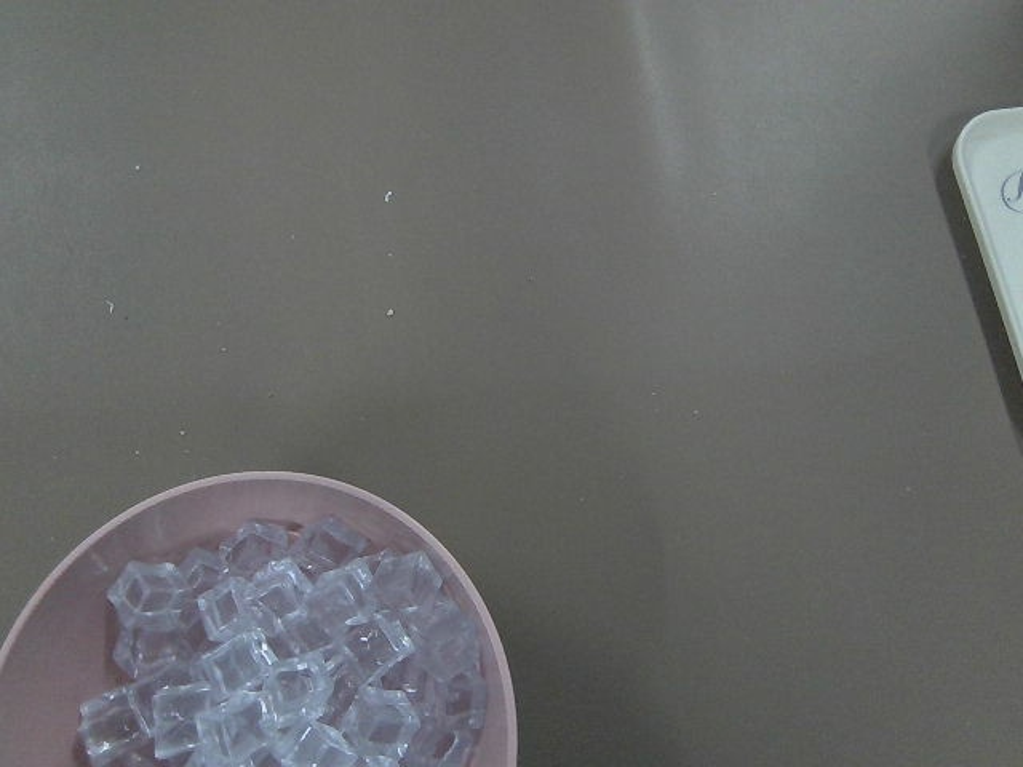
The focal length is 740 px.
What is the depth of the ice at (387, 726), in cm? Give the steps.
Physical size: about 2.7 cm
Edge pixels: (352, 706), (408, 739)
Size in the image = sqrt((408 - 352)^2 + (739 - 706)^2) = 65 px
Distance from the camera = focal length * physical size / size in the image = 740 * 2.7 / 65 = 30.7 cm
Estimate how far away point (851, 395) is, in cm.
40.9
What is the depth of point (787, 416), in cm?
40.5
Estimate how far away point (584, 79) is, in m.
0.454
